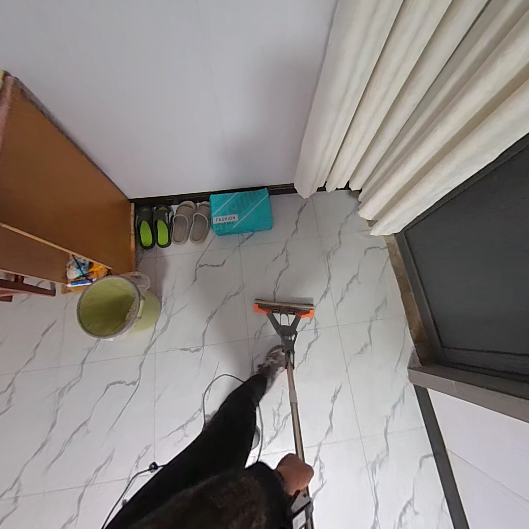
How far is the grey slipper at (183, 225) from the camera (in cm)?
136.8
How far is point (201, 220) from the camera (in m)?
1.346
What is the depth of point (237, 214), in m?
1.295
